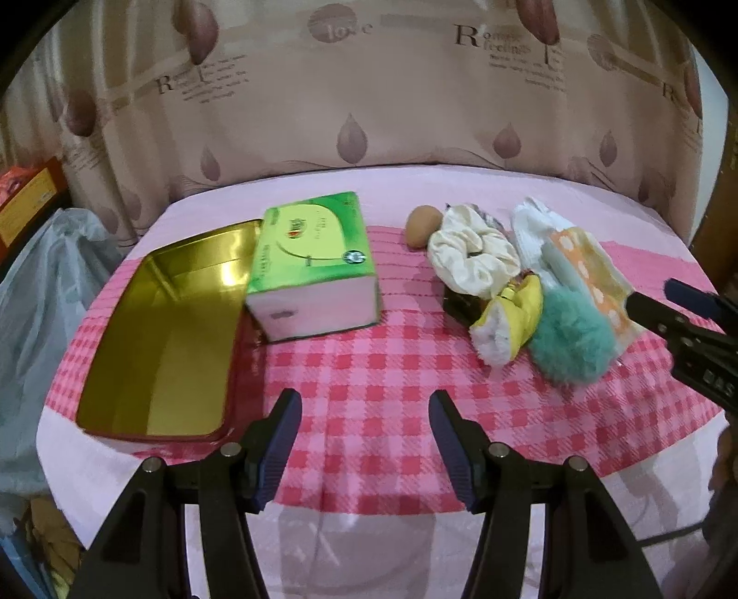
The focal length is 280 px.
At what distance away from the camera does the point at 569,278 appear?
19.4cm

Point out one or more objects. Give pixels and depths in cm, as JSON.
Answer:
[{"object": "scrunchie", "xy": [473, 258], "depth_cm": 21.0}, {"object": "small brown egg-like ball", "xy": [422, 226], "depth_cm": 28.0}, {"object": "green tissue box", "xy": [314, 265], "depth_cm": 19.5}, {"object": "teal pompom", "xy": [570, 339], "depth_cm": 15.6}, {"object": "open gold tin", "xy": [159, 332], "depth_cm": 25.8}]

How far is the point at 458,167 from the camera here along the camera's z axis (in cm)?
43.8

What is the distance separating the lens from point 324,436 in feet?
0.586

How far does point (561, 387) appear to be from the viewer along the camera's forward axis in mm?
179

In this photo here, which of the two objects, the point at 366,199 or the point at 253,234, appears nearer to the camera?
the point at 253,234

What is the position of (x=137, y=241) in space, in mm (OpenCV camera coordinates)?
(-541, -181, 500)

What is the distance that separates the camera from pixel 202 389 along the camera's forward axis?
0.696 ft

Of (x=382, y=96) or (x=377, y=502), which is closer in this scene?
(x=377, y=502)

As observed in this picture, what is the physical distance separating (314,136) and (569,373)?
493 mm

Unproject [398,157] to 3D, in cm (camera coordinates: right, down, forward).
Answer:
(6.2, -28.0, 43.9)

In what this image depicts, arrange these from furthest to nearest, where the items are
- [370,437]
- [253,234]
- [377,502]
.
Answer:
1. [253,234]
2. [370,437]
3. [377,502]

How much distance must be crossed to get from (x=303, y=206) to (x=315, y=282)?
108mm

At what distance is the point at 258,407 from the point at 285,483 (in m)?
0.059

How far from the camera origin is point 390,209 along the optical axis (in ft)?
1.172

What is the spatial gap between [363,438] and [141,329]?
277 mm

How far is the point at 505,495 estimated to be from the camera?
2.18 inches

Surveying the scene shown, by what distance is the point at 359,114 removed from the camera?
385 mm
